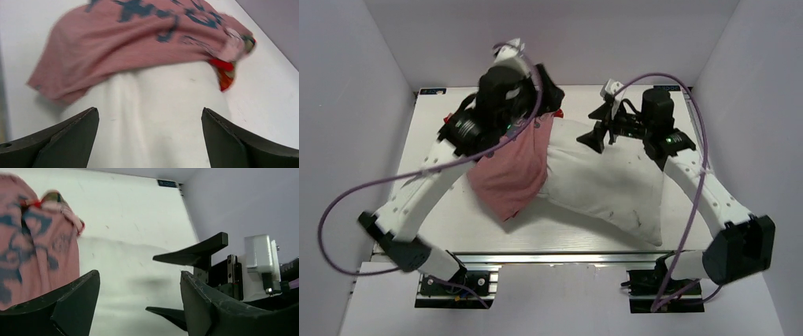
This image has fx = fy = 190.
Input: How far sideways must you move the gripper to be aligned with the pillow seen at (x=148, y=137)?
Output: Left by 6 millimetres.
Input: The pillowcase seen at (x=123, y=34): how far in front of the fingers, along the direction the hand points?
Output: 178 millimetres.
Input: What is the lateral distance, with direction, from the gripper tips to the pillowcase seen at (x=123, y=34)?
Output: Left by 50 millimetres.
